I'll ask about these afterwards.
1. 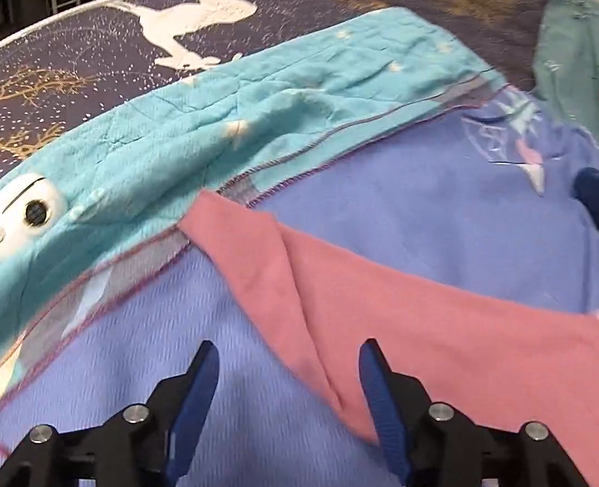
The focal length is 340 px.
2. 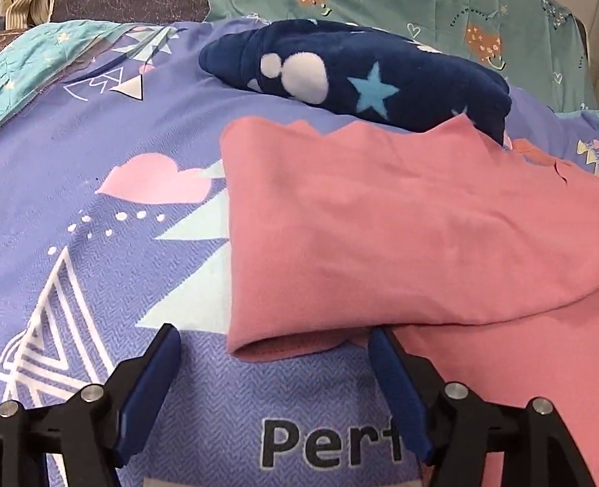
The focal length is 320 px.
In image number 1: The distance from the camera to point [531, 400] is fifteen centimetres.
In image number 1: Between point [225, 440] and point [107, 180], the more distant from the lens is point [107, 180].
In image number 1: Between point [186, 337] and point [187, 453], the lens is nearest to point [187, 453].
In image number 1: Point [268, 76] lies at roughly twenty-nine centimetres from the camera.
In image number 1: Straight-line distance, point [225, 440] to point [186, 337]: five centimetres.
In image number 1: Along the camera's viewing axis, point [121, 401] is twelve centimetres out.
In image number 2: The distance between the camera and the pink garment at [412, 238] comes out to sixteen centimetres.
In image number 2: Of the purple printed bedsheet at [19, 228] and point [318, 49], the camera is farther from point [318, 49].
